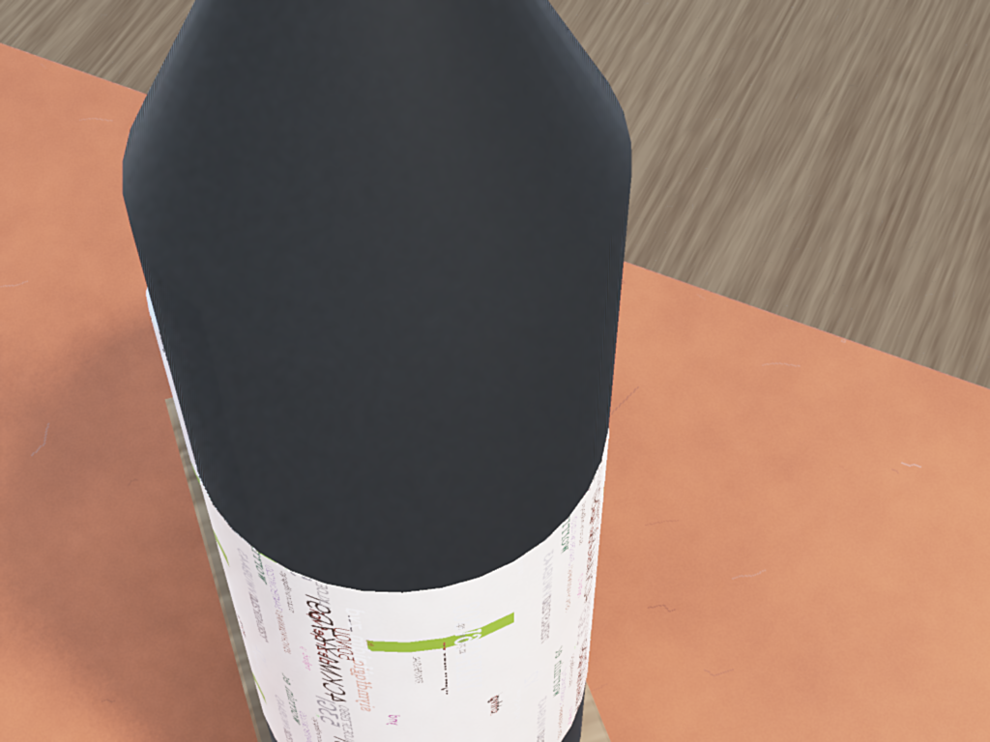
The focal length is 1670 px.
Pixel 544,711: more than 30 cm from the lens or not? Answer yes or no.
yes
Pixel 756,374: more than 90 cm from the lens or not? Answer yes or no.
no
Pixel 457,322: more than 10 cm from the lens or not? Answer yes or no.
yes
